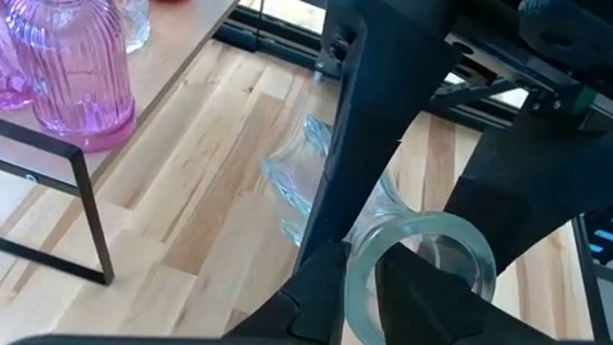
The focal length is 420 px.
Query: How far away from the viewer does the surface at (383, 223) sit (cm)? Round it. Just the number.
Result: 10
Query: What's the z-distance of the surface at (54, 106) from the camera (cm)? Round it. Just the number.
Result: 28
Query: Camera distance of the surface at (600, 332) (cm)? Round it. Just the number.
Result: 47
